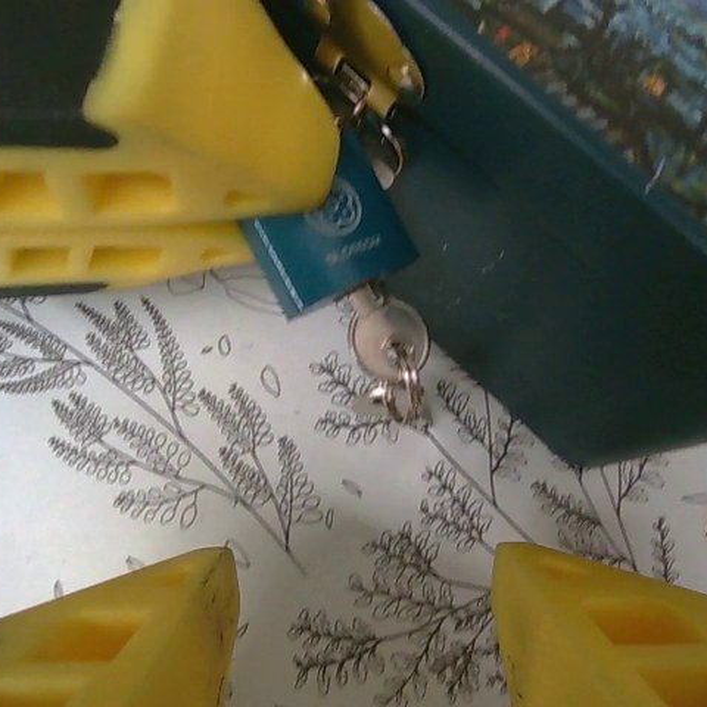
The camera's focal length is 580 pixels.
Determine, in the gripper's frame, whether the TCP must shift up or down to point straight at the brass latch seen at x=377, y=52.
up
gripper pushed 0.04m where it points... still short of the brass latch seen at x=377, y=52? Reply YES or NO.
NO
